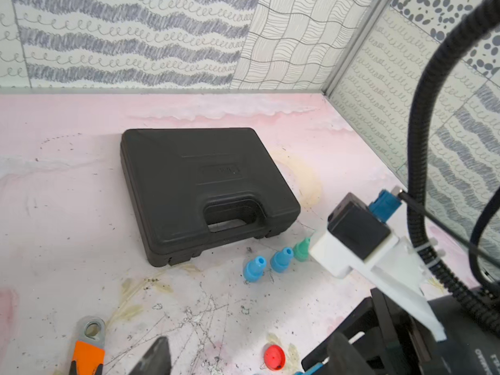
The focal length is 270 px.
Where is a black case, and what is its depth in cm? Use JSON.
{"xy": [202, 176], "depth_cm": 38.5}
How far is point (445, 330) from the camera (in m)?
0.17
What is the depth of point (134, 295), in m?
0.33
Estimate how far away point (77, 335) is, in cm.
28.2
